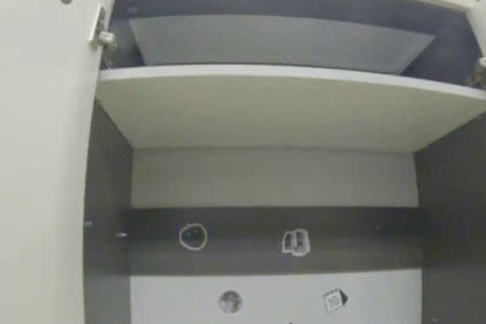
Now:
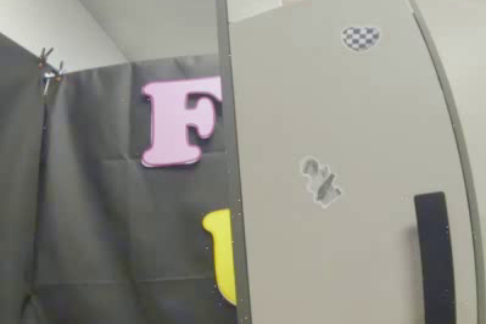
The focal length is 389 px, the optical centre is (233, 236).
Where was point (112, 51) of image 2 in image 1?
hidden
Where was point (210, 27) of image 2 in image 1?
hidden
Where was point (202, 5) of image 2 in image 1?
out of view
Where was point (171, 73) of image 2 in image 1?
hidden
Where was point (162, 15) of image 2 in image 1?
out of view
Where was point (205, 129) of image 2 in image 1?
hidden
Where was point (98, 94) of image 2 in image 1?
out of view
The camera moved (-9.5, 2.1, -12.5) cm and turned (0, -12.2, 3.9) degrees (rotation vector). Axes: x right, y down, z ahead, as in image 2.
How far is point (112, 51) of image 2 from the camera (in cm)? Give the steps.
In image 1: hidden, so can't triangulate
Estimated depth: about 257.1 cm
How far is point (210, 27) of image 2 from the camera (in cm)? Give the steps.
In image 1: hidden, so can't triangulate
Estimated depth: about 258.0 cm
